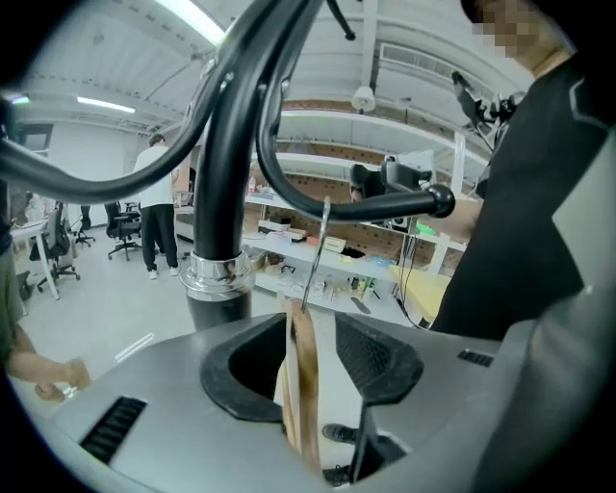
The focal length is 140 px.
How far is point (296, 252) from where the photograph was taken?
1.374 metres

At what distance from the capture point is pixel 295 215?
1881mm

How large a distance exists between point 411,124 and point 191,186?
3.307 meters

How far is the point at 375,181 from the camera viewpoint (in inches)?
8.33

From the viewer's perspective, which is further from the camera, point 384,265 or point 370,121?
point 384,265

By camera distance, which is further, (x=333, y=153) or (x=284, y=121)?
(x=333, y=153)

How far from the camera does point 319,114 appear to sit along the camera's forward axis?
3.327 feet

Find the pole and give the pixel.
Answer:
[222, 172]

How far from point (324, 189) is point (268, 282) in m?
1.307

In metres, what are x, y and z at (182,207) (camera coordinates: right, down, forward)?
(-2.088, -0.606, 1.890)

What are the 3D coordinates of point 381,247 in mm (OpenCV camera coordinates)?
(928, 45, 1771)

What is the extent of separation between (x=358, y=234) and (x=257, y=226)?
1.413 meters

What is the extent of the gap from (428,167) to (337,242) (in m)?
1.338

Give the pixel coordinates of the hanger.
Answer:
(299, 385)

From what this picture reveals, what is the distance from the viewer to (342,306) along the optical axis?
1395 mm

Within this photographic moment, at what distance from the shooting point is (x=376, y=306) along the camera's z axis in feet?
4.765

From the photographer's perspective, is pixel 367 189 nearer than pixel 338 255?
Yes

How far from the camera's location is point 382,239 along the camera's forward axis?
1.748 meters

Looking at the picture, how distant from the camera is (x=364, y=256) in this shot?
1.520 meters
